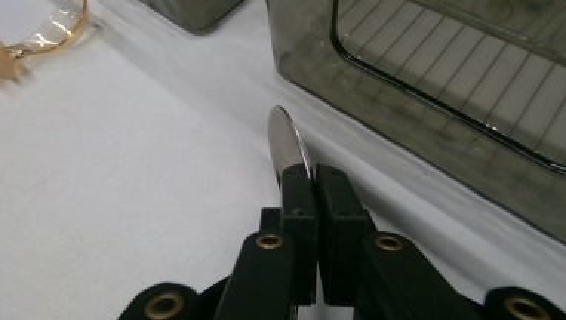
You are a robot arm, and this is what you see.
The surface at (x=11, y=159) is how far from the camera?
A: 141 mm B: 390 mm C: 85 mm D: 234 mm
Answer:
A
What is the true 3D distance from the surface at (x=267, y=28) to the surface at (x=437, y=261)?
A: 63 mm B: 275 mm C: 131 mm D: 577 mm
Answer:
C
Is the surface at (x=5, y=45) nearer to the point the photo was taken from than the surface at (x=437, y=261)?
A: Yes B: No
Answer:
B
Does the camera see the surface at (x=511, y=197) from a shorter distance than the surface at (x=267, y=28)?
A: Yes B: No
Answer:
A
